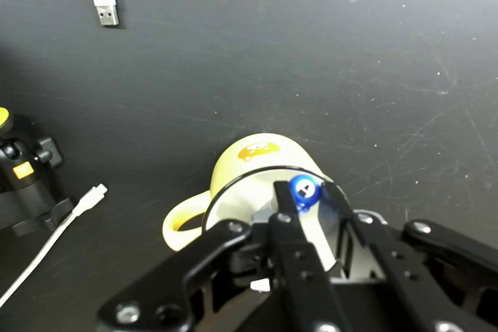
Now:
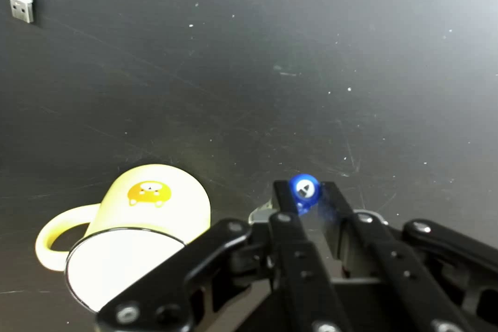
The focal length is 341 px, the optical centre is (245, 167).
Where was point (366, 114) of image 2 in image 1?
[449, 18]
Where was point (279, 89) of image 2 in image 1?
[353, 19]
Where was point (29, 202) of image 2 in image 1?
[139, 215]
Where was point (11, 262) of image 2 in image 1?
hidden
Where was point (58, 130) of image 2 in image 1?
[155, 128]
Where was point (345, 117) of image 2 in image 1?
[427, 28]
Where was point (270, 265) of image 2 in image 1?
on the gripper
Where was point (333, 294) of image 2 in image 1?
on the gripper
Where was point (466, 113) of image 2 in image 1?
out of view
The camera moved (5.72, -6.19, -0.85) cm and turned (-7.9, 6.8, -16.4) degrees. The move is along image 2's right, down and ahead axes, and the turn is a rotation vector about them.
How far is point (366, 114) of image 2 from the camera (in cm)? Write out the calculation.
In image 1: (449, 18)
Lens distortion: small
Corrected for the turn = (449, 18) rotated by (7.9, -6.8, 16.4) degrees = (447, 31)
Disparity in y = 31 − 114 = -83 px
Pixels from centre = 31 − 167 = -136 px
Depth = (focal length × move down − pixels from centre × move ahead) ÷ disparity = (341 × (-6.19) − (-136) × (-0.85)) ÷ (-83) = (-2110.79 − 115.6) ÷ (-83) = -2226.39 ÷ (-83) = 26.8 cm
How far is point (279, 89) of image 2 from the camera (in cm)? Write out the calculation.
In image 1: (353, 19)
Lens distortion: small
Corrected for the turn = (353, 19) rotated by (7.9, -6.8, 16.4) degrees = (360, 0)
Disparity in y = 0 − 89 = -89 px
Pixels from centre = 0 − 167 = -167 px
Depth = (focal length × move down − pixels from centre × move ahead) ÷ disparity = (341 × (-6.19) − (-167) × (-0.85)) ÷ (-89) = (-2110.79 − 141.95) ÷ (-89) = -2252.74 ÷ (-89) = 25.3 cm
